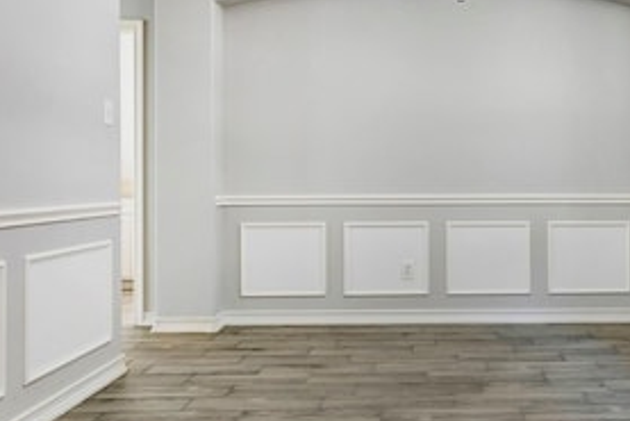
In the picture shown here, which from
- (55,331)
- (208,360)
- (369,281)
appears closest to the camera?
(55,331)

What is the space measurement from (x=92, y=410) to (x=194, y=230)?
1.62m

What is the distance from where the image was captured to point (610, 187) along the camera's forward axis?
447 centimetres

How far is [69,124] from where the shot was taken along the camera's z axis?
10.6 ft

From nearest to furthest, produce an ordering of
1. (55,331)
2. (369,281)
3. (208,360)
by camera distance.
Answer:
(55,331), (208,360), (369,281)

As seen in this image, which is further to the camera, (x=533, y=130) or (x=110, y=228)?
(x=533, y=130)

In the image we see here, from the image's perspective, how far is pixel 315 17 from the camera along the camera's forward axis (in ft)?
15.4

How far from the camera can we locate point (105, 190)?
142 inches

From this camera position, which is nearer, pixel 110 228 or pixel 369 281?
pixel 110 228

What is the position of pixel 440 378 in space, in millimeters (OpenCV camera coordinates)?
(666, 866, 3423)

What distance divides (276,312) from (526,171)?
2044 millimetres

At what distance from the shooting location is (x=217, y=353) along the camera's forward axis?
418cm

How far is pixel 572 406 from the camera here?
2.90 meters

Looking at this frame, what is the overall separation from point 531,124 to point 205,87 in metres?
2.26

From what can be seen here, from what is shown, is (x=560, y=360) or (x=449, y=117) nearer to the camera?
(x=560, y=360)

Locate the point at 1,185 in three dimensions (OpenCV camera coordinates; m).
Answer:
(-1.15, -0.11, 2.77)

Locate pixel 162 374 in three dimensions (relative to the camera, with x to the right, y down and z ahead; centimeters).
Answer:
(-77, 86, 381)

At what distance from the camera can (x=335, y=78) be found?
472 cm

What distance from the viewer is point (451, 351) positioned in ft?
12.9

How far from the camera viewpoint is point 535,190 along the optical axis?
456 centimetres

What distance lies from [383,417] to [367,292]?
1862mm

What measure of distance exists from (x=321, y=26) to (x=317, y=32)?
0.19 ft

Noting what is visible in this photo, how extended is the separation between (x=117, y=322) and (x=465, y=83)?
8.78 feet
